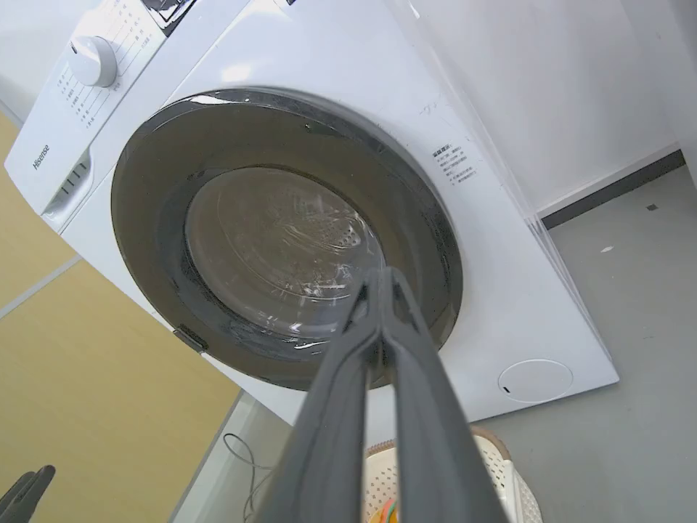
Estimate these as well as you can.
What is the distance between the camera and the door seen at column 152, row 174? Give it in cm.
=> Approximately 44.9 cm.
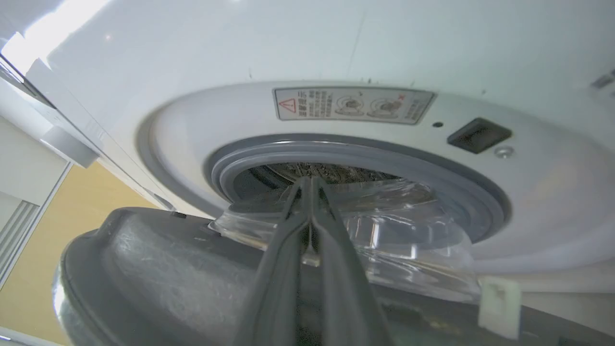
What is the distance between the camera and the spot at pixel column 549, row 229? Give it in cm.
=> Approximately 21.0 cm.
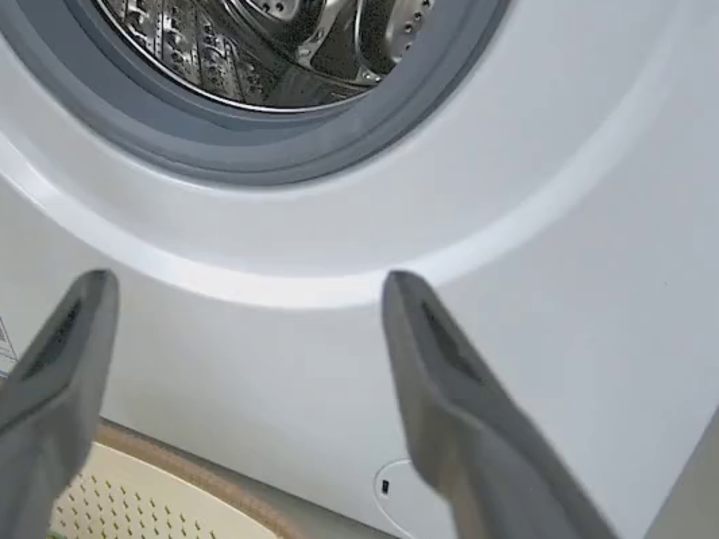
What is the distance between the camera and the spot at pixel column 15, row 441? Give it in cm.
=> Approximately 7.2 cm.
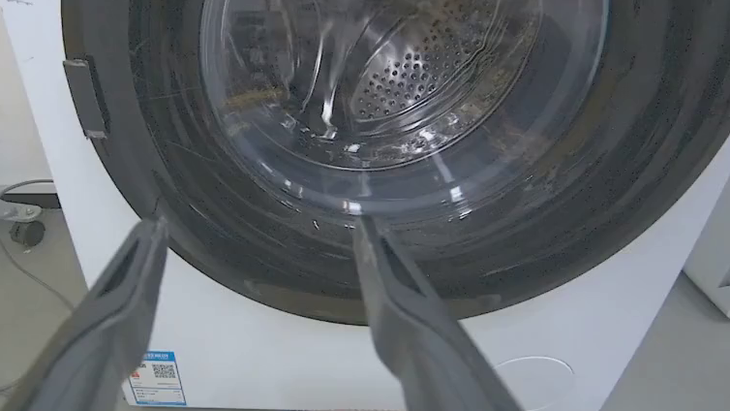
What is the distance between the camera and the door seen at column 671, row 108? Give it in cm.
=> Approximately 38.3 cm.
